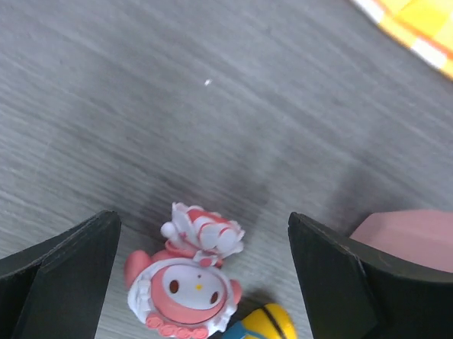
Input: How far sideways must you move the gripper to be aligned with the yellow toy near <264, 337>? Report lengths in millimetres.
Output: right by 32
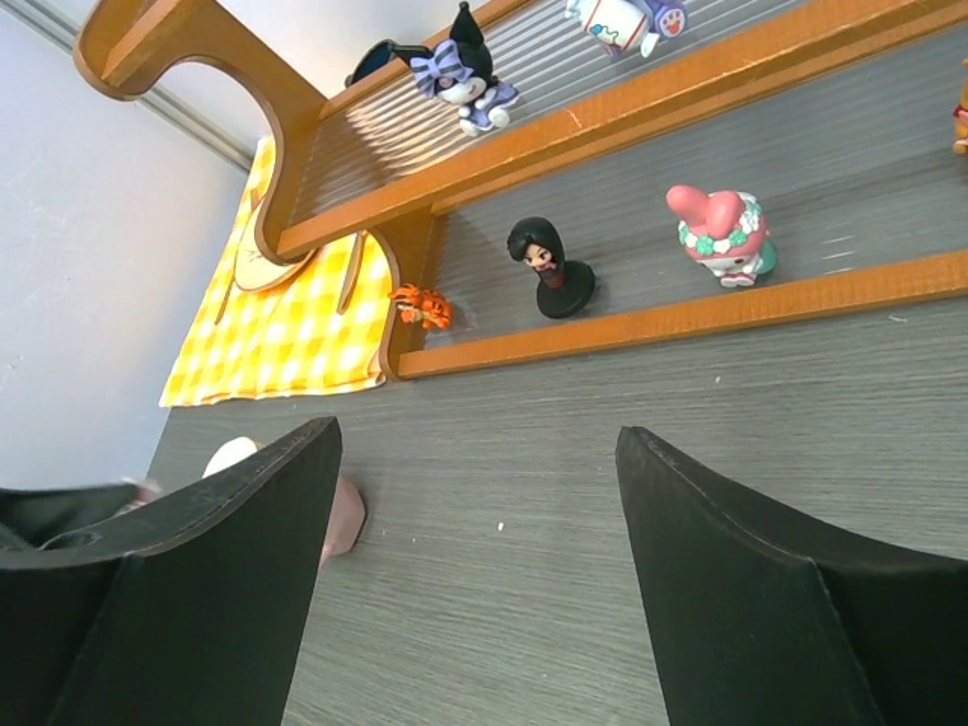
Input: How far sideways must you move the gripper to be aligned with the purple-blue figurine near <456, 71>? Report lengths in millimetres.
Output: left by 13
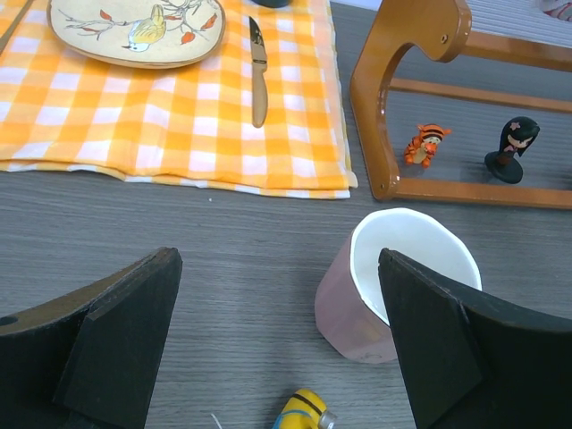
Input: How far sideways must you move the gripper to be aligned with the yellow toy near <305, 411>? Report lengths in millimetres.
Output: right by 15
